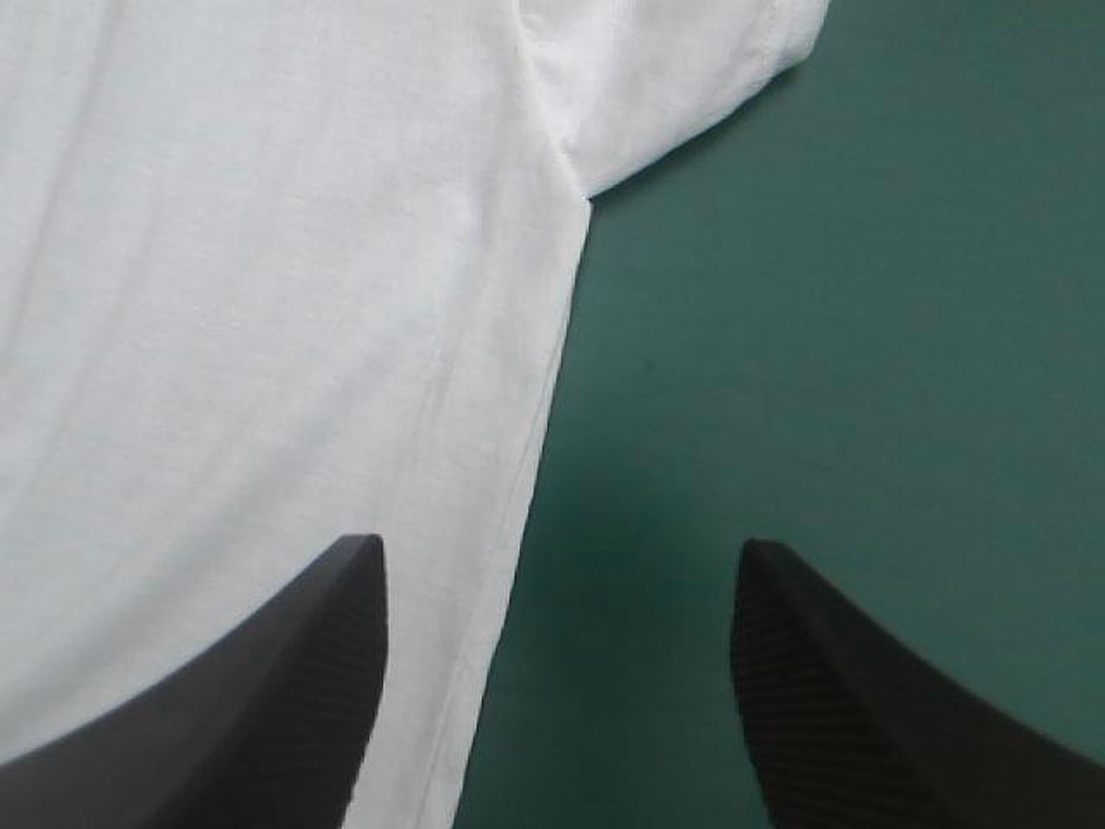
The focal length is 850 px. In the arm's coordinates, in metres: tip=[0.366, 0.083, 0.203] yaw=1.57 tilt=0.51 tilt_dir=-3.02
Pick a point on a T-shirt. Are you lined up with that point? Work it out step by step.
T-shirt: at (294, 220)
Spot straight below the gripper: (579, 548)
Offset right in the picture ≈ -0.086 m
Offset up in the picture ≈ 0.094 m
Picture right, in the arm's axes = (cos(yaw), sin(yaw)) = (cos(1.57), sin(1.57)) = (0.001, 1.000)
Picture up, in the arm's axes = (-sin(yaw), cos(yaw)) = (-1.000, 0.001)
Move = offset right × picture right + offset up × picture up = -0.086 × (0.001, 1.000) + 0.094 × (-1.000, 0.001) = (-0.094, -0.086) m
Target = tip + move = (0.366, 0.083) + (-0.094, -0.086) = (0.272, -0.003) m
Distance to move = √((-0.094)² + (-0.086)²) = 0.127 m
Lined up (within 0.02 m)? 0.127 ≥ 0.02, so no
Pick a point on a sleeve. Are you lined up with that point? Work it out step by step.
Sleeve: at (634, 73)
Spot straight below the gripper: (579, 548)
Offset right in the picture ≈ 0.014 m
Offset up in the picture ≈ 0.139 m
Picture right, in the arm's axes = (cos(yaw), sin(yaw)) = (cos(1.57), sin(1.57)) = (0.001, 1.000)
Picture up, in the arm's axes = (-sin(yaw), cos(yaw)) = (-1.000, 0.001)
Move = offset right × picture right + offset up × picture up = 0.014 × (0.001, 1.000) + 0.139 × (-1.000, 0.001) = (-0.139, 0.014) m
Target = tip + move = (0.366, 0.083) + (-0.139, 0.014) = (0.227, 0.097) m
Distance to move = √((-0.139)² + 0.014²) = 0.140 m
Lined up (within 0.02 m)? 0.140 ≥ 0.02, so no
